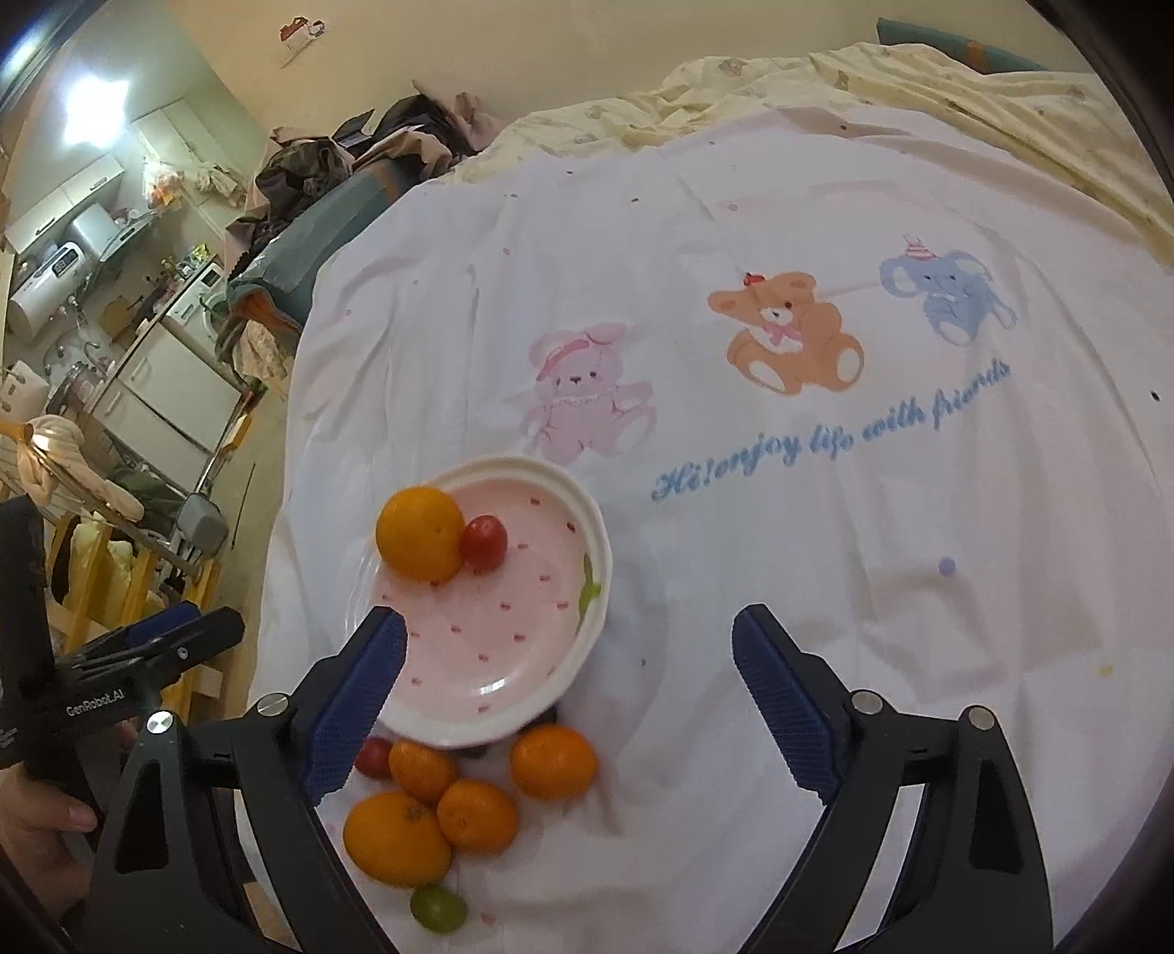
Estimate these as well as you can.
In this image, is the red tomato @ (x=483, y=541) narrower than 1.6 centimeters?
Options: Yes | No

No

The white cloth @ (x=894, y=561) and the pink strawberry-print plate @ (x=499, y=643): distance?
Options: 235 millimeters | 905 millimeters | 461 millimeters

235 millimeters

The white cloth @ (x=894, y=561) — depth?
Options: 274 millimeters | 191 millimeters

191 millimeters

